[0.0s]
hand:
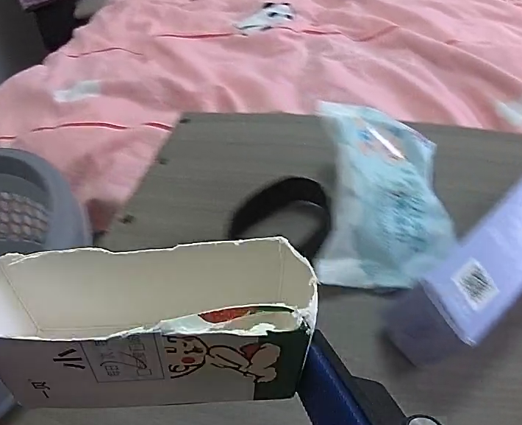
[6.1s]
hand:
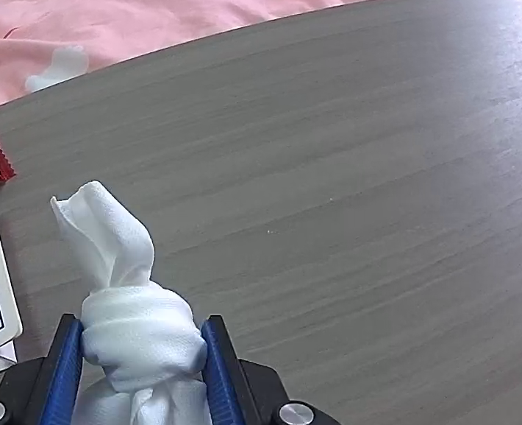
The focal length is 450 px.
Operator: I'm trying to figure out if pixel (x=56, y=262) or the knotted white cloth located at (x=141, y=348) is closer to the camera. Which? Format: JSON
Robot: {"value": "knotted white cloth located at (x=141, y=348)"}
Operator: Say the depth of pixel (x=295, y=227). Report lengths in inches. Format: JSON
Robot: {"value_in": 6.7}
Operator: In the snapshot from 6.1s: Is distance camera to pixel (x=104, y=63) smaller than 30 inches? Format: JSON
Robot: {"value": true}
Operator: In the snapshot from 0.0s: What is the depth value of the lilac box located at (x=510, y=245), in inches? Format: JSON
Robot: {"value_in": 6.5}
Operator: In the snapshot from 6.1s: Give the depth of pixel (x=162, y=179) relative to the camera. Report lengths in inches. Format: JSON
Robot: {"value_in": 7.5}
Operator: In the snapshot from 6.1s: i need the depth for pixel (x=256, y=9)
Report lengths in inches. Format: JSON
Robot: {"value_in": 16.3}
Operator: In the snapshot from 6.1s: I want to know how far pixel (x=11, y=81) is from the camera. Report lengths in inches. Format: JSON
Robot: {"value_in": 15.7}
